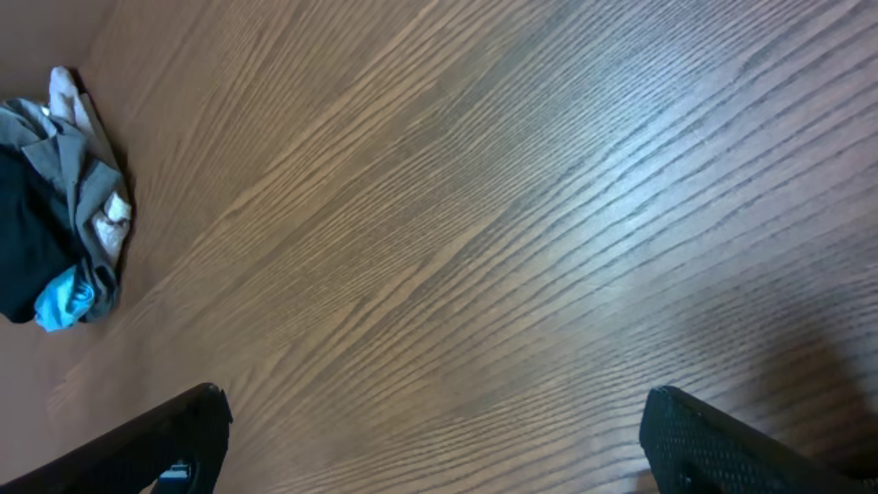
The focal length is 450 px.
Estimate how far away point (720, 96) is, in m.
0.24
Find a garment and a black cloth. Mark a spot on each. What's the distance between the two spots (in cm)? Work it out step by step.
Garment: pixel (62, 303), depth ≈ 57.7 cm
Black cloth: pixel (41, 251), depth ≈ 54.0 cm
Difference in the image plane ≈ 6.9 cm
Depth difference = 57.7 − 54.0 = 3.7 cm
Distance = √(difference in the image plane² + depth difference²) = √(6.9² + 3.7²) = 7.8 cm
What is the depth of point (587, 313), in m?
0.28
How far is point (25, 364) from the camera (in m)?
0.89
